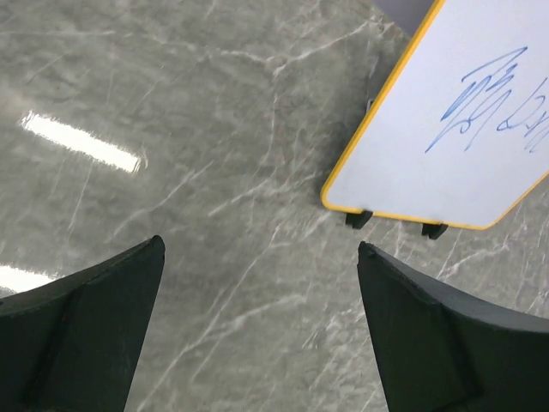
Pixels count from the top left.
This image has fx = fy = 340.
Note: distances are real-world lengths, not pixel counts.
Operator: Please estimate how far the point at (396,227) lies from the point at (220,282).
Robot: 0.27 meters
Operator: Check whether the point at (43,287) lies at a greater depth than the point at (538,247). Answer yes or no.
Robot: No
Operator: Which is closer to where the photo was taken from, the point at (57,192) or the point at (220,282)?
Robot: The point at (57,192)
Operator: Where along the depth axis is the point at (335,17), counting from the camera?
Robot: 0.42 meters
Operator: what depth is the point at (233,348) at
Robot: 0.39 meters
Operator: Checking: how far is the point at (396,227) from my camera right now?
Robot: 0.49 meters
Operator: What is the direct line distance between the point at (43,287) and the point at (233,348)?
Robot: 0.33 meters
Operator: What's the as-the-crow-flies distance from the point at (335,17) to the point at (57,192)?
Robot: 0.37 meters
